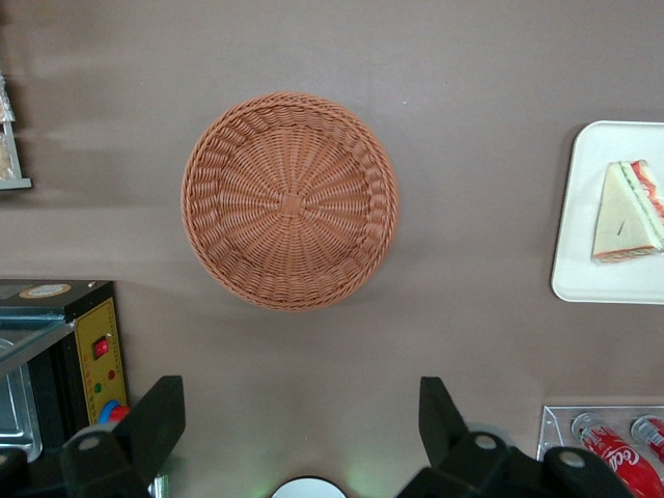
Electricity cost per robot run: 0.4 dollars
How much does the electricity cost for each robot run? The electricity costs 0.4 dollars per robot run.
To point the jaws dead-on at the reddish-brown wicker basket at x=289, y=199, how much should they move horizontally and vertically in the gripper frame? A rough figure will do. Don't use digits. Left five centimetres, up six centimetres
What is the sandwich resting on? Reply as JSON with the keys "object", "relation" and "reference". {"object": "sandwich", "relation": "on", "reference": "white plate"}
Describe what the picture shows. A view from above of a grey surface with a round wicker basket, a sandwich on a white plate, red Coca-Cola cans in a clear container, a black and yellow appliance, and black gripper parts at the bottom edge.
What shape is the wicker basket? Round and shallow
